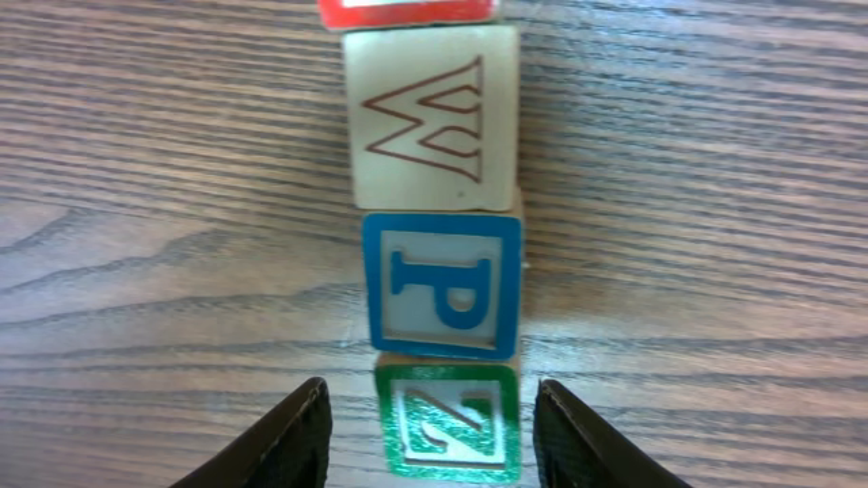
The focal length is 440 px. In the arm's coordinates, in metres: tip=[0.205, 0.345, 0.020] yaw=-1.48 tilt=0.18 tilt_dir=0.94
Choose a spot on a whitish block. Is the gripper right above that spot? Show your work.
Whitish block: at (431, 76)
Spot straight below the gripper: (429, 403)
Gap right in the picture ≈ 0.000 m
Gap up in the picture ≈ 0.066 m
Picture right, in the arm's axes = (cos(yaw), sin(yaw)) = (cos(-1.48), sin(-1.48)) = (0.091, -0.996)
Picture up, in the arm's axes = (-sin(yaw), cos(yaw)) = (0.996, 0.091)
Move = gap right * picture right + gap up * picture up = 0.000 * (0.091, -0.996) + 0.066 * (0.996, 0.091) = (0.066, 0.006) m
New position = tip + move = (0.205, 0.345) + (0.066, 0.006) = (0.271, 0.351) m
Length of the move = sqrt(0.066^2 + 0.006^2) = 0.066 m
Lined up (within 0.02 m)? 0.066 >= 0.02, so no
